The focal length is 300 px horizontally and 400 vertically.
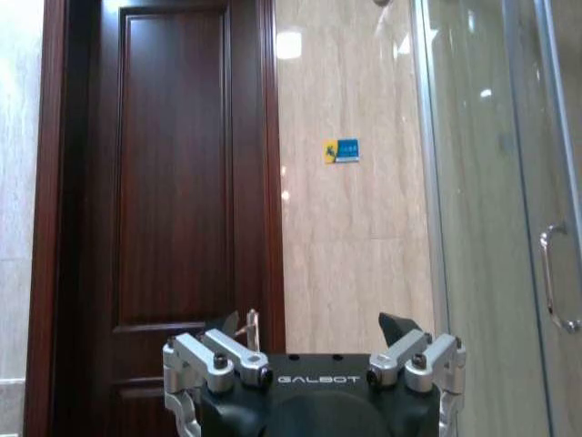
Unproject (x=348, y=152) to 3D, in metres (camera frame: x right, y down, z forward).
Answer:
(0.181, -0.183, 1.038)

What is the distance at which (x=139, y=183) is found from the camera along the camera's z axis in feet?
3.62

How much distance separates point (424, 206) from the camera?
40.32 inches

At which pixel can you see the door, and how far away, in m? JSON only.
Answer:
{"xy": [173, 182], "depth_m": 1.109}

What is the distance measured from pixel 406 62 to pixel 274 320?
83.5cm

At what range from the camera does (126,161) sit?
3.645ft

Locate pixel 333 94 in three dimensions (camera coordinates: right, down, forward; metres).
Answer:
(0.130, -0.345, 1.063)

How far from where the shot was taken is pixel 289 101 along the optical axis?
105.6 centimetres

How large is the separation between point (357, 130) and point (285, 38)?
36.8 centimetres

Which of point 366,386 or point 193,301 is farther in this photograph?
point 193,301

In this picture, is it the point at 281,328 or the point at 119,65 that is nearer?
the point at 281,328

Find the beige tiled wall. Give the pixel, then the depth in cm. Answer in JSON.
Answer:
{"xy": [355, 227], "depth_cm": 100.9}

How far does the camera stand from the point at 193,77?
1.16 metres

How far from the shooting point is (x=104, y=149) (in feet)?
3.65

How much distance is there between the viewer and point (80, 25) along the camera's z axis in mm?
1110

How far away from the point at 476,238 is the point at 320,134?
0.54 metres

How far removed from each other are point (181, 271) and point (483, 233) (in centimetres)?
97.5

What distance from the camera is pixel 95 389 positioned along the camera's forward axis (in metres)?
1.01
